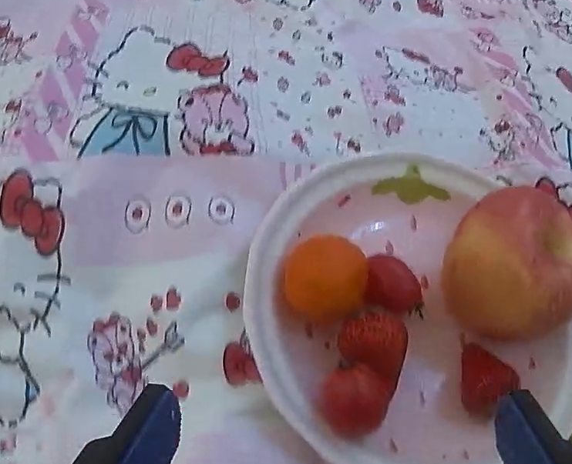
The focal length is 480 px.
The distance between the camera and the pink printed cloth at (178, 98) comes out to twenty-eight centimetres.
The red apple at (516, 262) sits twenty centimetres from the camera.
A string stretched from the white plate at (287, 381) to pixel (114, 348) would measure nine centimetres.
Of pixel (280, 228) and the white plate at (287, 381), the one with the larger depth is pixel (280, 228).
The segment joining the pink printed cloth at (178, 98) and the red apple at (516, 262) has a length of twenty-one centimetres.
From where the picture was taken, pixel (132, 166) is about twenty-five centimetres away.
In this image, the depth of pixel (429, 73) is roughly thirty-four centimetres.
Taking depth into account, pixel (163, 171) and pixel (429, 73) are twenty-two centimetres apart.
